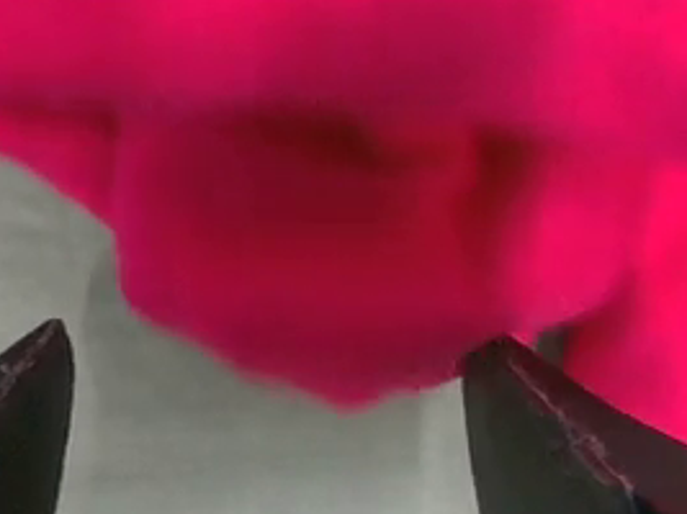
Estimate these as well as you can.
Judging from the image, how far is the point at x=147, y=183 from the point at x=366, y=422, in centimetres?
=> Estimated: 5.6 centimetres.
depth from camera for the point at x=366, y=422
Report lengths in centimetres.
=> It's roughly 16.5 centimetres from the lens.
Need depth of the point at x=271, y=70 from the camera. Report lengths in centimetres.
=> 12.7 centimetres or so.
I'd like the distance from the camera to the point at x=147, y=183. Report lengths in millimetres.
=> I'd say 136 millimetres.
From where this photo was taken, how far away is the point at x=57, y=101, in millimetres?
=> It's roughly 125 millimetres from the lens.
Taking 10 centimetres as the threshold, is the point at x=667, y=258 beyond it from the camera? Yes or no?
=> Yes.
